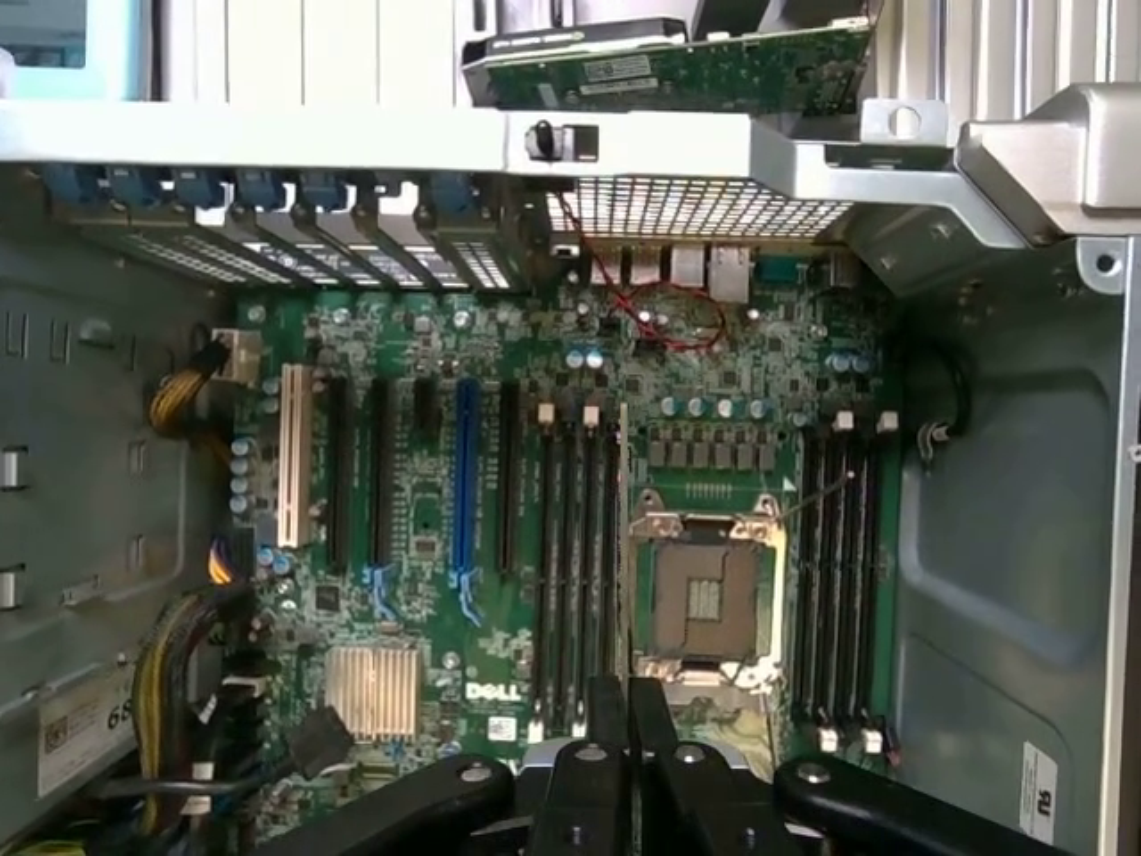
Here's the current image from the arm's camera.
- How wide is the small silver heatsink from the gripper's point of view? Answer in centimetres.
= 4.5
